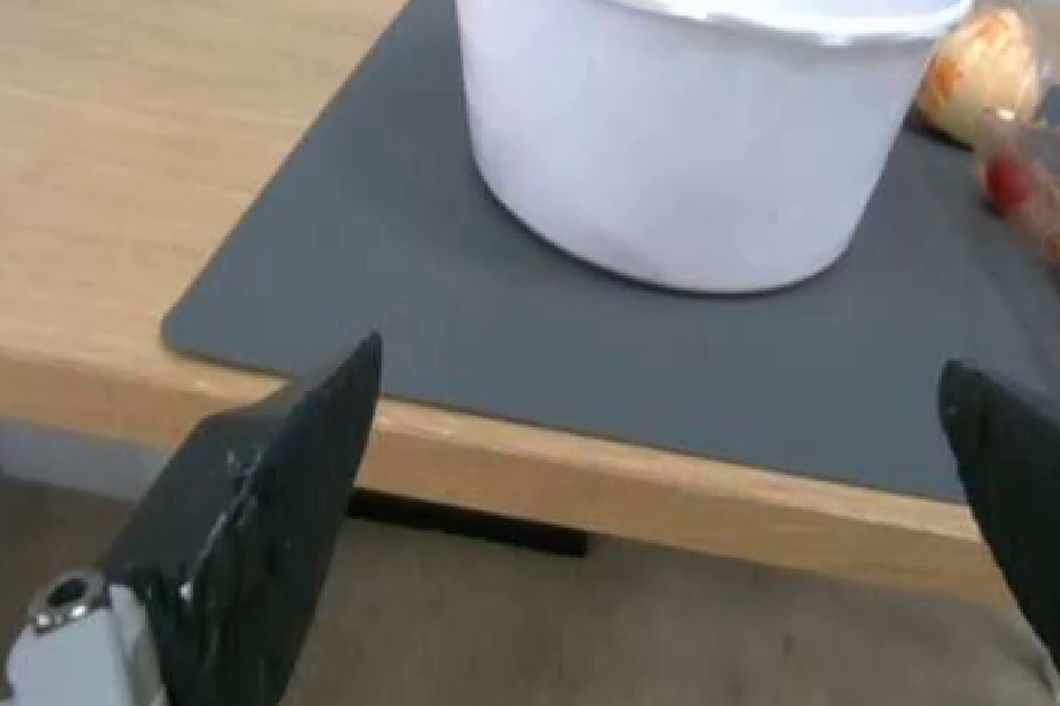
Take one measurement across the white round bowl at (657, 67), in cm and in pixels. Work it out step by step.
Actual size ~ 16.8 cm
Endpoints: (459, 20), (899, 125)
Size in the image = sqrt((899 - 459)**2 + (125 - 20)**2) = 452 px
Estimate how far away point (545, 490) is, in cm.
22.9
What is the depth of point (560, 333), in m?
0.26
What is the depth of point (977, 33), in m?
0.42
